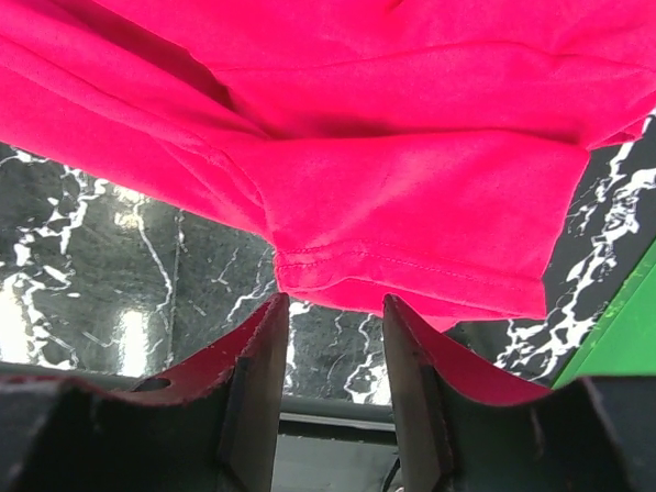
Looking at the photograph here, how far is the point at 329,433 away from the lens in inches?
13.36

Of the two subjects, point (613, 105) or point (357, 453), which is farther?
point (357, 453)

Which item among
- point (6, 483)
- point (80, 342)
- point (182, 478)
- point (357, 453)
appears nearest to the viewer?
point (6, 483)

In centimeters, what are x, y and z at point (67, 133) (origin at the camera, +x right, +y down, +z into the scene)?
(-12.4, -5.3, 20.6)

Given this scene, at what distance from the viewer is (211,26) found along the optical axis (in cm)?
18.3

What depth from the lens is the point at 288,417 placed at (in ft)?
1.082

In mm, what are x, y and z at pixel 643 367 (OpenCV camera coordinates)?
(242, 93, 320)

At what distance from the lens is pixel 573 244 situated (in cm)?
26.3

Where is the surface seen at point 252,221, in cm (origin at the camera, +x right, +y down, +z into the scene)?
(-3.8, -1.2, 21.8)

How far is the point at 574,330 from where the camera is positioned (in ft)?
0.978

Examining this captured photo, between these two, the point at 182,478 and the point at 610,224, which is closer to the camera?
the point at 182,478

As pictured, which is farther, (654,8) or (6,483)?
(654,8)

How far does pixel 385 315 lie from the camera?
0.471 ft

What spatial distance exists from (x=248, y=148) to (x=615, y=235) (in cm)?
22.9

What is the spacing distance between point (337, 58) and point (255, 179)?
64mm

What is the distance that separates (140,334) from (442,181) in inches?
8.31

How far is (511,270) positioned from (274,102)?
0.146 m

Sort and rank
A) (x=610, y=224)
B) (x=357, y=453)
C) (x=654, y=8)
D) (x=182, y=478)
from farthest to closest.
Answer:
(x=357, y=453) > (x=610, y=224) > (x=654, y=8) > (x=182, y=478)

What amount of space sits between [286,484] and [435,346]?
32.7 centimetres

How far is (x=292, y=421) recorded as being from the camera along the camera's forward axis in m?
0.332

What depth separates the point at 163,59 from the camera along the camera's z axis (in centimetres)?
19.2

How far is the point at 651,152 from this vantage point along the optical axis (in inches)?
9.29

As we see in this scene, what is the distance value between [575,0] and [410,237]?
0.122 m
